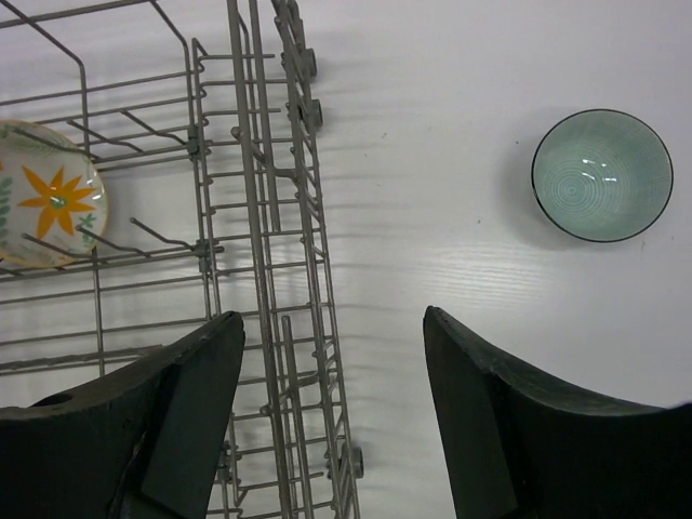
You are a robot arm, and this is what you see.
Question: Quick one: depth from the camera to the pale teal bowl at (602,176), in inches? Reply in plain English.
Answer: In camera coordinates, the pale teal bowl at (602,176) has a depth of 15.0 in.

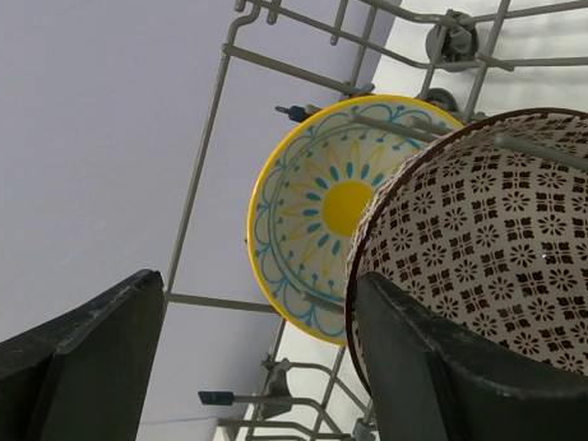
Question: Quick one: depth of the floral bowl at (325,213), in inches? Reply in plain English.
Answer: In camera coordinates, the floral bowl at (325,213) has a depth of 10.9 in.

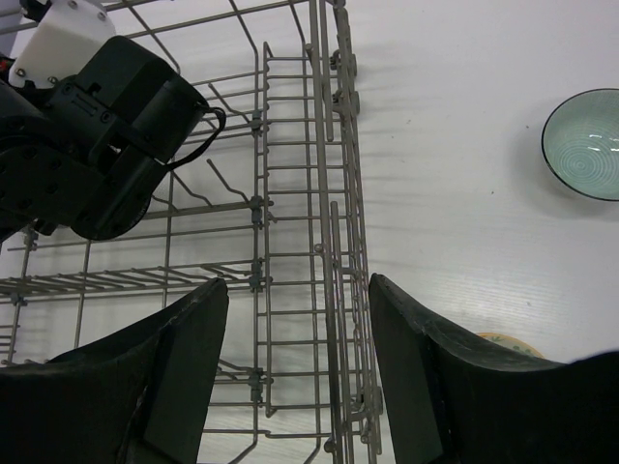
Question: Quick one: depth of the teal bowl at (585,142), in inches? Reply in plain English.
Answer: In camera coordinates, the teal bowl at (585,142) has a depth of 14.9 in.

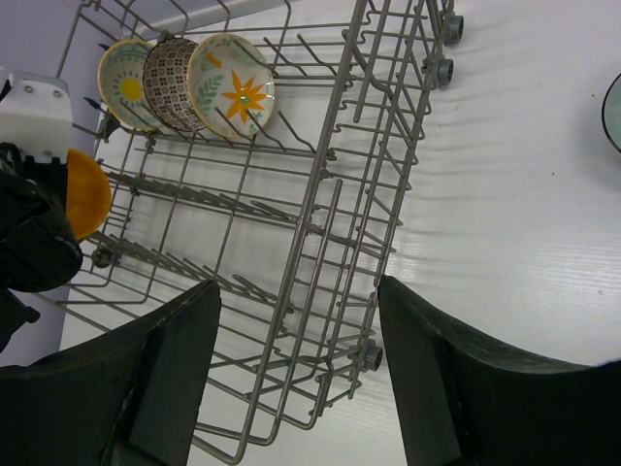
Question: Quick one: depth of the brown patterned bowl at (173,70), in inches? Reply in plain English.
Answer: In camera coordinates, the brown patterned bowl at (173,70) has a depth of 18.0 in.

